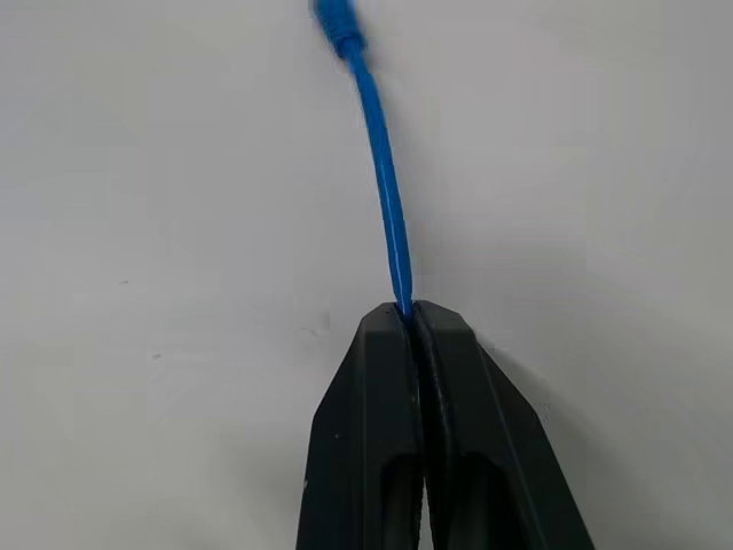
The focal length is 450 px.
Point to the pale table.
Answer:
(172, 229)

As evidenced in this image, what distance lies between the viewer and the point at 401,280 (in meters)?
0.090

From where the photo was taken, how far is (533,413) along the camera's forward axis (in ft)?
0.211

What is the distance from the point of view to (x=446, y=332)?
7.6cm

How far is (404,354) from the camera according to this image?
2.78 inches

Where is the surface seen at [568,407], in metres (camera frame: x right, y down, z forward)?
(0.046, 0.029, 0.099)

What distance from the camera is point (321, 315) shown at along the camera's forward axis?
4.28 inches

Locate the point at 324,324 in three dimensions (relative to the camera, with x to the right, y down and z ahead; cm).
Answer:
(-0.9, 1.2, 10.8)

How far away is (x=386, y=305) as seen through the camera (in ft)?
0.294

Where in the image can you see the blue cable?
(383, 188)

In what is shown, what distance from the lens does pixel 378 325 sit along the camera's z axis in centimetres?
7.9

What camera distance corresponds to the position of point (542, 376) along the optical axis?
101 millimetres
